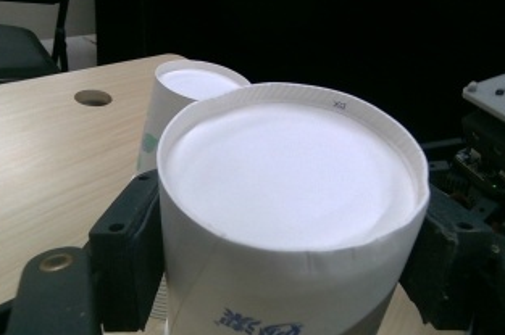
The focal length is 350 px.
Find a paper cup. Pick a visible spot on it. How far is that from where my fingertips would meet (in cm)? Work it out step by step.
Where the fingertips would meet: at (270, 192), depth ≈ 11.4 cm
Paper cup: at (294, 169), depth ≈ 7.6 cm
Forward = object depth − fingertip depth = 7.6 − 11.4 = -3.8 cm
Right of the fingertips ≈ 0.2 cm
Down from the fingertips ≈ -0.7 cm
Distance = √(forward² + right² + down²) = √((-3.8)² + 0.2² + (-0.7)²) = 3.9 cm
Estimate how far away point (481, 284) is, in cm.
6.9
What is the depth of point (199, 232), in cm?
6.3
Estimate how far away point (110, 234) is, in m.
0.069
